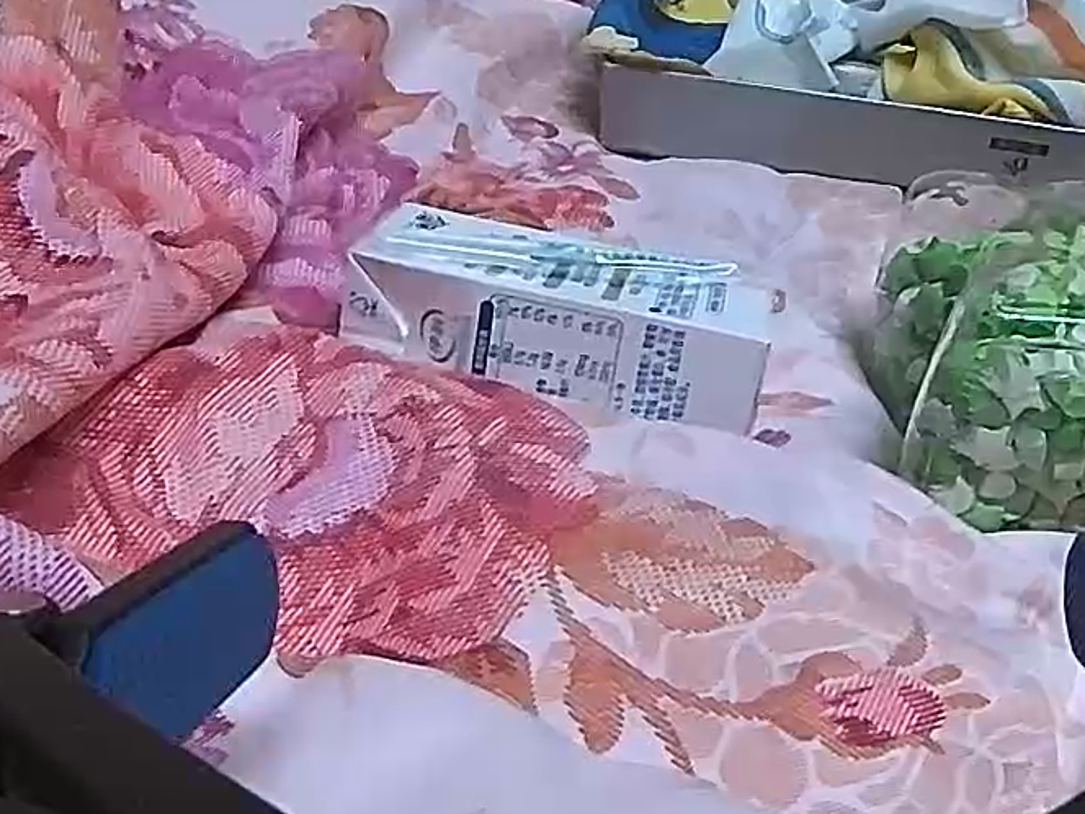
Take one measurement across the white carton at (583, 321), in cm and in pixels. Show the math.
Physical size ≈ 11.1 cm
Edges: (347, 276), (766, 356)
Size in pixels = √((766 - 347)² + (356 - 276)²) = 427 px
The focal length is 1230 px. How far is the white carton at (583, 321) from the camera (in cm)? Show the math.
Depth = focal length · physical size / size in pixels = 1230 · 11.1 / 427 = 32.0 cm
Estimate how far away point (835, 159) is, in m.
0.484
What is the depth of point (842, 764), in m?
0.222
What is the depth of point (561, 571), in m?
0.240
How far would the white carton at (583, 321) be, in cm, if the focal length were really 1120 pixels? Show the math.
Depth = focal length · physical size / size in pixels = 1120 · 11.1 / 427 = 29.1 cm
